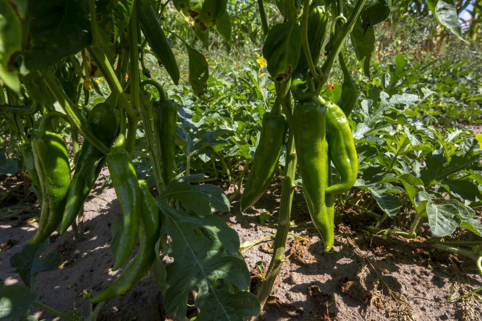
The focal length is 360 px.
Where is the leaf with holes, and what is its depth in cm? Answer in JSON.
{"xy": [198, 71], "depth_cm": 45.6}
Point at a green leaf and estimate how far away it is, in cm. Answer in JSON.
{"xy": [197, 195], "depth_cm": 39.4}
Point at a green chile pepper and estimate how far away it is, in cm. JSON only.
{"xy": [315, 165], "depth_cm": 38.0}
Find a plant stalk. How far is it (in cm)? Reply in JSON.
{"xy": [281, 223], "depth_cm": 44.0}
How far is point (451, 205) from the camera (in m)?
0.54
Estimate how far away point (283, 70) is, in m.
0.34
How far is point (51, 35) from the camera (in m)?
0.26
